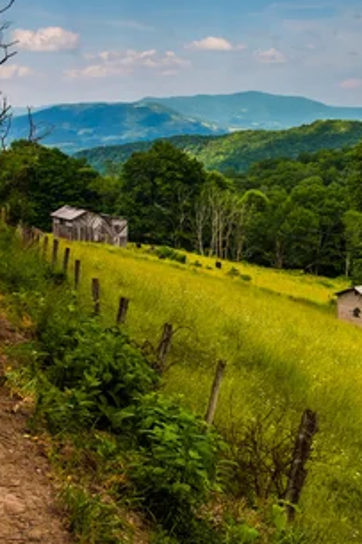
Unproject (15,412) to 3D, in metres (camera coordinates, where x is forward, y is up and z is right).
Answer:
(7.84, -1.72, -2.01)

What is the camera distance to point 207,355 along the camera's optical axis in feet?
45.7

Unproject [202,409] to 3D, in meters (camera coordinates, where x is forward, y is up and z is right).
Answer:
(10.25, -2.28, 0.38)

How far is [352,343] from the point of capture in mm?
22955

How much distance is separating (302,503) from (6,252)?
1474cm

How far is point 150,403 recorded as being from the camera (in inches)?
291

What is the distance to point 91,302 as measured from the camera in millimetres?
15715

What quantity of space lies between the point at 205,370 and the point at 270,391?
4.70 ft

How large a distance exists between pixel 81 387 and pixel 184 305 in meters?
11.2

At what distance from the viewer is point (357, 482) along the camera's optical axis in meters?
8.92

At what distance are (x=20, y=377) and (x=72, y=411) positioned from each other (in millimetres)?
1529

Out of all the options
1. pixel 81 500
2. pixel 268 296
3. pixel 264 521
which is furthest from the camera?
pixel 268 296

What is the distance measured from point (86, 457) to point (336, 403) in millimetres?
7057

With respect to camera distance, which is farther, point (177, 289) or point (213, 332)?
point (177, 289)

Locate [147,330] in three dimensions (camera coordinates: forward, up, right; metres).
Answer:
(14.52, -1.37, -0.76)

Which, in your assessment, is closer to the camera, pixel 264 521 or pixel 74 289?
pixel 264 521

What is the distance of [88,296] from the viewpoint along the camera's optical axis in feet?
54.0

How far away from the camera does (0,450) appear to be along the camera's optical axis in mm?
6742

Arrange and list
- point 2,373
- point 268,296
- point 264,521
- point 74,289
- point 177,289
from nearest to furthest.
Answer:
1. point 264,521
2. point 2,373
3. point 74,289
4. point 177,289
5. point 268,296

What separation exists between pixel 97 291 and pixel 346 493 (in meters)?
6.88

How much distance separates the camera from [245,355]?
14.8 meters

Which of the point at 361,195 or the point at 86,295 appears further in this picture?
the point at 361,195

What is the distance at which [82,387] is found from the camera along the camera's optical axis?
778cm
